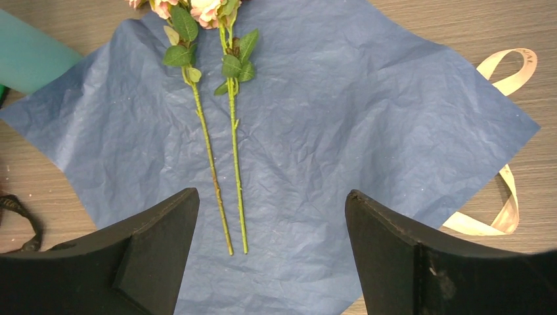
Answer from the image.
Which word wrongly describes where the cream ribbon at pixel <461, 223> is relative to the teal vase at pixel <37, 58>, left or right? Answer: left
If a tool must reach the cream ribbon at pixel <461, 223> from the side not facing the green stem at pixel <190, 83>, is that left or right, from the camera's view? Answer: right
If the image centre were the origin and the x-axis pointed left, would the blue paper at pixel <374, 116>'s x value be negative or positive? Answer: negative
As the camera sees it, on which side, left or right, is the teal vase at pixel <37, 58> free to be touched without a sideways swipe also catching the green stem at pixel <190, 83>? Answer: left
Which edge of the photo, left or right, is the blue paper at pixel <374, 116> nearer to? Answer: right
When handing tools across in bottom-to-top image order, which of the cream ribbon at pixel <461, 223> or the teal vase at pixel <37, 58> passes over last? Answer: the teal vase
